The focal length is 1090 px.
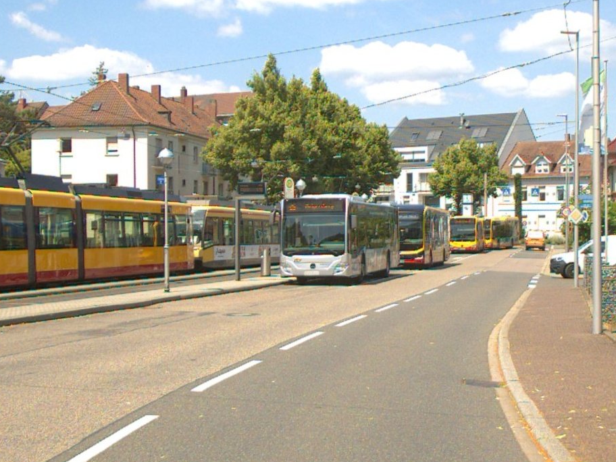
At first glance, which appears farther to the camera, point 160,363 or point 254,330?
point 254,330

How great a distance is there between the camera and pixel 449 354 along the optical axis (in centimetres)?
1532

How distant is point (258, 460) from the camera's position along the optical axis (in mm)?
7851

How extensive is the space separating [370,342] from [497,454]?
344 inches

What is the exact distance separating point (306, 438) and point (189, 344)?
302 inches

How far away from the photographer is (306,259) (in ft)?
124

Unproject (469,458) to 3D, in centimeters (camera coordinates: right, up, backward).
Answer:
(118, -158, -790)

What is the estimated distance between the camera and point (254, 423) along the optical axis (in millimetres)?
9345

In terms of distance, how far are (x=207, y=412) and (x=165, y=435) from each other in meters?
1.20

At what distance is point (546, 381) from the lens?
12.4m

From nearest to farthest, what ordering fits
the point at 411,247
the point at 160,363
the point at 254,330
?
the point at 160,363 < the point at 254,330 < the point at 411,247

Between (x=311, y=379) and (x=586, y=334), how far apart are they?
6949 millimetres

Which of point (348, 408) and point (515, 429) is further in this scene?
point (348, 408)

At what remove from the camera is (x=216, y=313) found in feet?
77.2

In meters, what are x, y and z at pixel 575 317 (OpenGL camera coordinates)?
(5.42, -1.67, -21.87)

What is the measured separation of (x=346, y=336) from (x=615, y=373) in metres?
5.67

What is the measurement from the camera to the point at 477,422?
9.63m

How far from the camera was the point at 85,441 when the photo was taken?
849cm

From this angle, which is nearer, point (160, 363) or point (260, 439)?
point (260, 439)

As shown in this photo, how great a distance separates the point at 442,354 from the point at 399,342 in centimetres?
164

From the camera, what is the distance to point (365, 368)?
13502 mm

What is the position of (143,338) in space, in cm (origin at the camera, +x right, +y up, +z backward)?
(-257, -159, -1709)

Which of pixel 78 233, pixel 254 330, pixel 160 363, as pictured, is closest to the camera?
pixel 160 363
